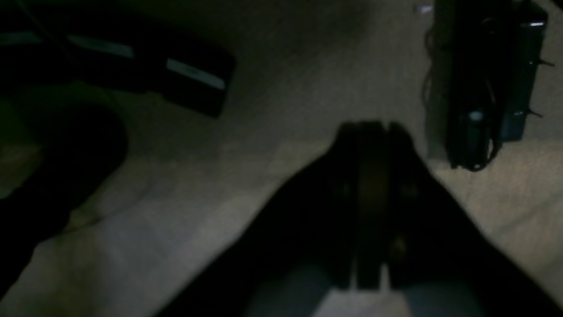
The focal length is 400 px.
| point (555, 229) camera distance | 74 centimeters |
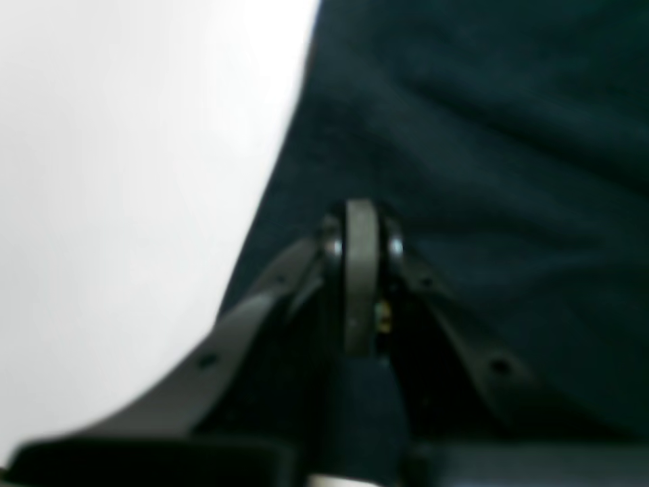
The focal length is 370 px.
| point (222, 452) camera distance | 4 centimeters |
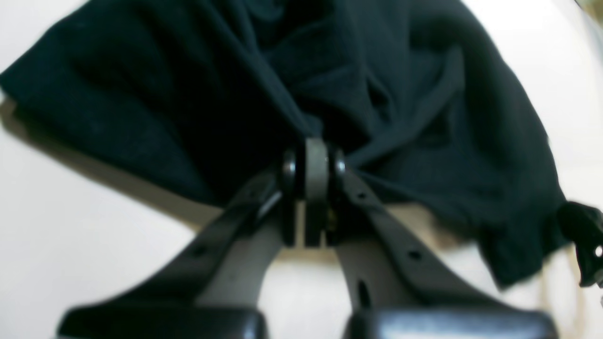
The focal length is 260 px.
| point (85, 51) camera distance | 13 centimeters |
